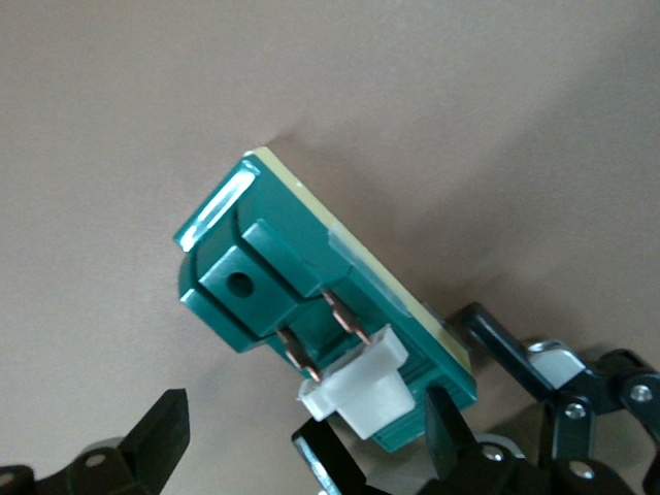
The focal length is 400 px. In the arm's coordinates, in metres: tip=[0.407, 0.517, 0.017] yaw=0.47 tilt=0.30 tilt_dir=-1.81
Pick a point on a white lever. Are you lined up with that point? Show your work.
White lever: pixel (360, 392)
Spot straight below the gripper: (316, 366)
Offset right in the image ≈ 0.025 m
Offset up in the image ≈ 0.025 m, ignoring height (the point only appears below the landing spot because of the viewpoint)
Image right, in the arm's axes = (cos(yaw), sin(yaw)) = (cos(0.47), sin(0.47)) = (0.892, 0.453)
Image up, in the arm's axes = (-sin(yaw), cos(yaw)) = (-0.453, 0.892)
Move = offset right * image right + offset up * image up = 0.025 * (0.892, 0.453) + 0.025 * (-0.453, 0.892) = (0.011, 0.034) m
Target = tip + move = (0.407, 0.517) + (0.011, 0.034) = (0.418, 0.551) m
Length of the move = sqrt(0.011^2 + 0.034^2) = 0.036 m
Lined up (within 0.02 m)? 0.036 >= 0.02, so no
